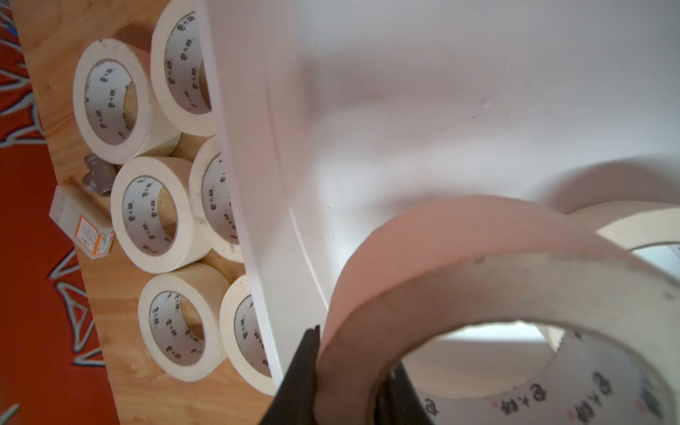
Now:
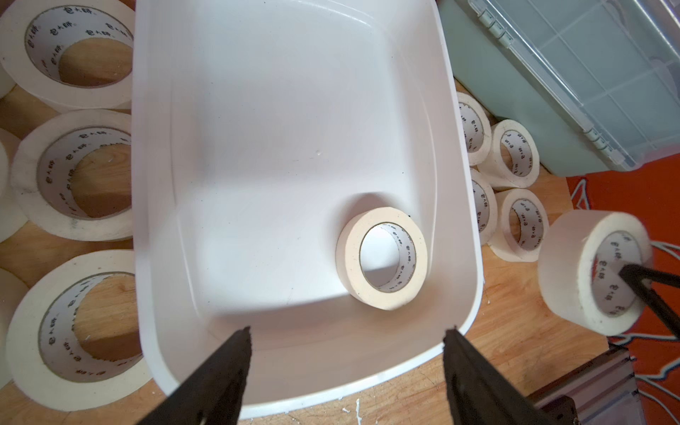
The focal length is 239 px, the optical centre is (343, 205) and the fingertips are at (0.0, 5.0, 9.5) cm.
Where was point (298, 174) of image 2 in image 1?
[448, 148]
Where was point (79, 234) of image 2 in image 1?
[237, 257]
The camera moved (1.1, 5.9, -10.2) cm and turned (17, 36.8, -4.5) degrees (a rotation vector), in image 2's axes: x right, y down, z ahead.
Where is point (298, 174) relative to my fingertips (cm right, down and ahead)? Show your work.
Same point in image 1: (448, 148)
Lens distortion: small
Corrected for the turn = (448, 148) rotated by (-17, -36.8, 4.5) degrees = (287, 225)
Shift in y = 225 − 174 = 51 px
Pixels from centre = 225 − 205 = 20 px
Depth = (focal length × move down − pixels from centre × move ahead) ÷ shift = (239 × 5.9 − 20 × (-10.2)) ÷ 51 = (1410.1 − (-204)) ÷ 51 = 1614.1 ÷ 51 = 31.6 cm
Right of the camera ≈ -5.9 cm
Down from the camera ≈ -3.9 cm
Offset = (right, down, depth) − fingertips = (-5.9, -3.9, 31.6) − (0.0, 5.0, 9.5) = (-5.9, -8.9, 22.1) cm
Would the fingertips close on that exact spot? no
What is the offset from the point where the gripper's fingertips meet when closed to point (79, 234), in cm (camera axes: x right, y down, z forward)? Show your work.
Same point in image 1: (237, 257)
Lens distortion: small
Corrected for the turn = (237, 257) rotated by (-17, -36.8, 4.5) degrees = (-174, 414)
Shift in x = -174 − 79 = -253 px
Pixels from centre = -174 − 343 = -517 px
Depth = (focal length × move right − pixels from centre × move ahead) ÷ shift = (239 × 1.1 − (-517) × (-10.2)) ÷ (-253) = (262.9 − 5273.4) ÷ (-253) = -5010.5 ÷ (-253) = 19.8 cm
Right of the camera ≈ -22.0 cm
Down from the camera ≈ 2.3 cm
Offset = (right, down, depth) − fingertips = (-22.0, 2.3, 19.8) − (0.0, 5.0, 9.5) = (-22.0, -2.7, 10.3) cm
Would the fingertips close on that exact spot? no
